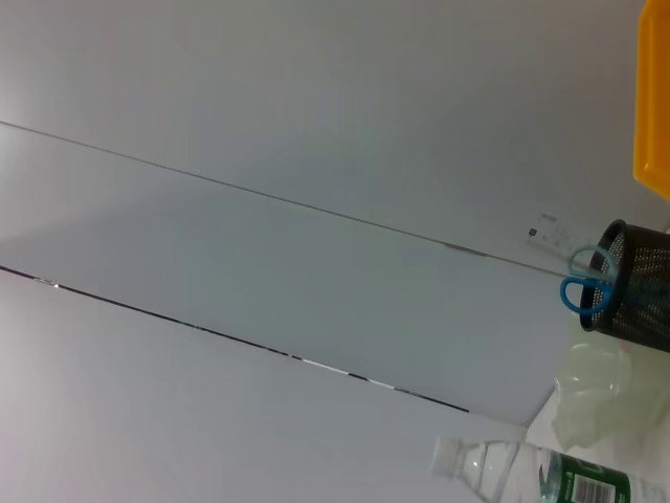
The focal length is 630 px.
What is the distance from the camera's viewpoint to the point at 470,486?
1.688 ft

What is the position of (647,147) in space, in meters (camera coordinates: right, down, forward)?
(0.181, -0.063, 0.379)

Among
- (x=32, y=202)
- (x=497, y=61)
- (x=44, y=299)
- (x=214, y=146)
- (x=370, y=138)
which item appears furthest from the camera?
(x=44, y=299)

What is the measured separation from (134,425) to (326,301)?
1.234 ft

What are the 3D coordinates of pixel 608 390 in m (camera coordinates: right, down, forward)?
(0.270, 0.139, 0.647)

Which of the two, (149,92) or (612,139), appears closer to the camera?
(612,139)

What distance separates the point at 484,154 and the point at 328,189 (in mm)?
199

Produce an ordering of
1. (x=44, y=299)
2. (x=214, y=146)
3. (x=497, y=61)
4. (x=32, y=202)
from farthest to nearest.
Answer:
(x=44, y=299)
(x=32, y=202)
(x=214, y=146)
(x=497, y=61)

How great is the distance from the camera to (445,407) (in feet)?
3.517

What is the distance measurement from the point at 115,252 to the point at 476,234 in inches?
23.38

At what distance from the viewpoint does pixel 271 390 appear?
1.073 metres

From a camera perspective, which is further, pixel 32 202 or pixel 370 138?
pixel 32 202

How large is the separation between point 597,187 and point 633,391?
0.221m

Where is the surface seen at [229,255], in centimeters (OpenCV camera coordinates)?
(-16.5, 0.3, 93.5)

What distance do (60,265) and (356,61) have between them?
73.9cm

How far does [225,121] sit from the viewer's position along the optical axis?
733 millimetres

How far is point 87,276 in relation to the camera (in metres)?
1.117

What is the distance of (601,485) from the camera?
1.604 feet

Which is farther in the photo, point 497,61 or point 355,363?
point 355,363

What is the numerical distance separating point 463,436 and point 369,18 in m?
0.714

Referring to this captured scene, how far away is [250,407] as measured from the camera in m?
1.052

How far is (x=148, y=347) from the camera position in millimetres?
1110

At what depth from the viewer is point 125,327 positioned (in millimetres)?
1131
